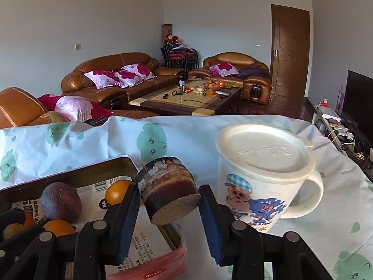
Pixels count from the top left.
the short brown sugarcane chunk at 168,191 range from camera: 3.8 in
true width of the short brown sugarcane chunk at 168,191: 1.3 in
